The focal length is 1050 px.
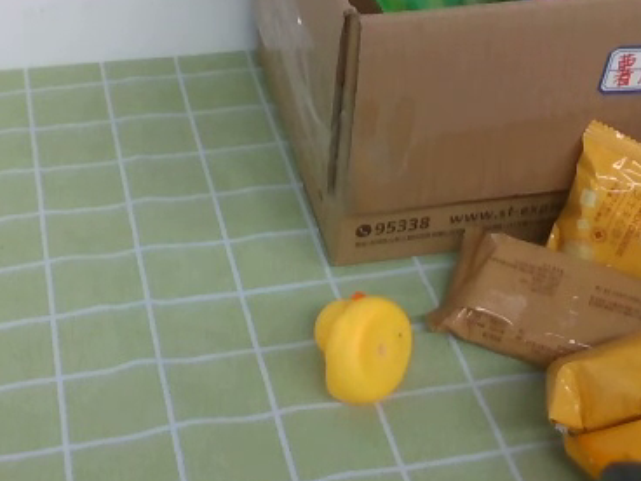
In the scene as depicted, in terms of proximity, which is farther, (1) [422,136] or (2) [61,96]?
(2) [61,96]

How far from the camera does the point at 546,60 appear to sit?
487 millimetres

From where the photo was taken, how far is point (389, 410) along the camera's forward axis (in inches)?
19.24

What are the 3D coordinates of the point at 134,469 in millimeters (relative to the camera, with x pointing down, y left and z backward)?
(101, 81, -455)

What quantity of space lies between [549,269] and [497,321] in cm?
3.7

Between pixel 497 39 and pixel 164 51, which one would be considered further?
pixel 164 51

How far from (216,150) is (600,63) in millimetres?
232

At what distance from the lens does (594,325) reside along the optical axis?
0.505 meters

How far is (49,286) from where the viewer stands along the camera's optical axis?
1.757 ft

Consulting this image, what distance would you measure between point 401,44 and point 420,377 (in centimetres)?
15.7

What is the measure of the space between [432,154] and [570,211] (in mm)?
83

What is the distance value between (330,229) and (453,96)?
103 mm

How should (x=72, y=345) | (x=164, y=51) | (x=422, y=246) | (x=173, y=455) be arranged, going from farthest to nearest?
(x=164, y=51) → (x=422, y=246) → (x=72, y=345) → (x=173, y=455)

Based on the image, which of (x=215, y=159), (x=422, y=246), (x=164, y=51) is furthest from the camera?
(x=164, y=51)

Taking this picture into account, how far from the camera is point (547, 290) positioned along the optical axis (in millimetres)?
515

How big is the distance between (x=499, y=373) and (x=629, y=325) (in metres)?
0.064

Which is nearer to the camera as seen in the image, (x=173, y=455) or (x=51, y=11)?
(x=173, y=455)

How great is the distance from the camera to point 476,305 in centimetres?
51.5

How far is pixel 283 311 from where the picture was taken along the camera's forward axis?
0.532 m

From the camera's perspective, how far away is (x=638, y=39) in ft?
1.619

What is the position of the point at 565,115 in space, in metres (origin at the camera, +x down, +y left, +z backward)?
(-0.060, -0.117, -0.514)

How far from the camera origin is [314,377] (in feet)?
1.641

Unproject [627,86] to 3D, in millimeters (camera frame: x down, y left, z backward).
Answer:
(-73, -145, -511)
